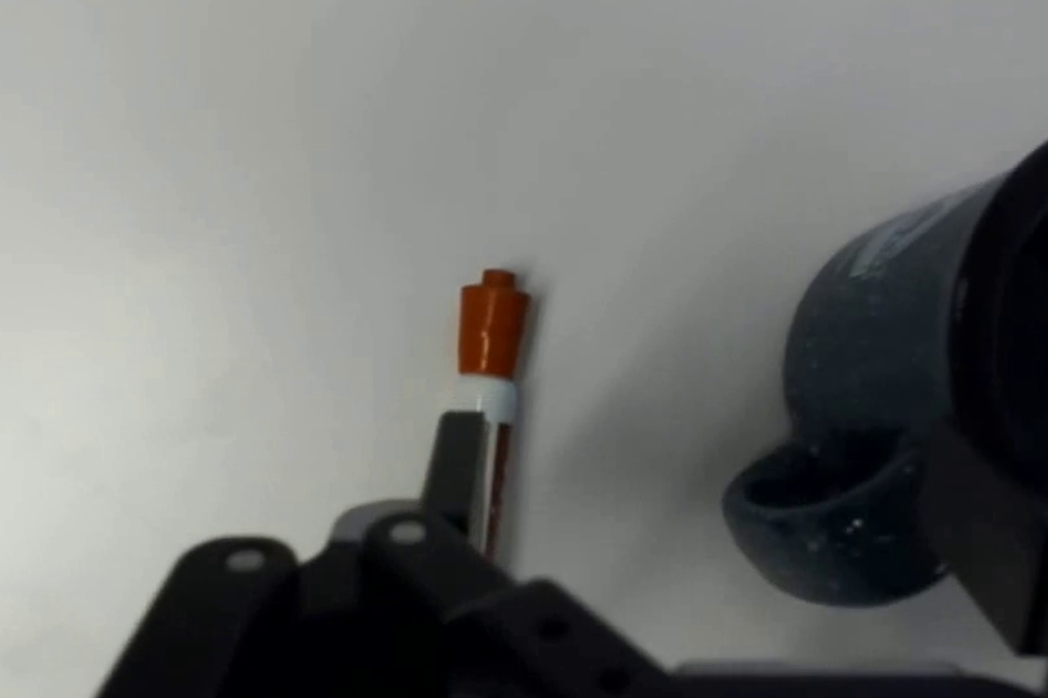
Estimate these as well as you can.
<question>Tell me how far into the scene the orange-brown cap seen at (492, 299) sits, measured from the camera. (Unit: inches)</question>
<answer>It's roughly 9.9 in from the lens.</answer>
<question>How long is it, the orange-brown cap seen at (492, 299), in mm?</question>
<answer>I'd guess 28 mm.</answer>
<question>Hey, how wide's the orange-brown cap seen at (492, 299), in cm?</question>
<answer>1.7 cm, roughly.</answer>
